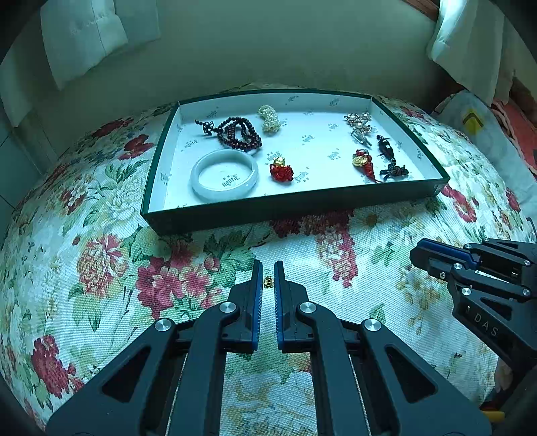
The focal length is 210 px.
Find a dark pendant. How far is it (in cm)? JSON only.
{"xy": [386, 148], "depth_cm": 23.5}
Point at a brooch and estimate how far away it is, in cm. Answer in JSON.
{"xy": [359, 120], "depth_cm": 26.8}
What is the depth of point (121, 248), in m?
0.157
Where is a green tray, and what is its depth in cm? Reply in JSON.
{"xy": [292, 208], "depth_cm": 16.8}
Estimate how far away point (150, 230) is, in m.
0.171
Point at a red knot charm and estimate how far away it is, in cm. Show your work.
Location: (281, 171)
Edges: (273, 162), (289, 182)
Size in pixels = √((289 - 273)² + (182 - 162)²) = 26 px
Physical size ≈ 2.6 cm
Distance from the camera = focal length · physical size / size in pixels = 210 · 2.6 / 26 = 21.0 cm
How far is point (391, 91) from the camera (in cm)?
51.0
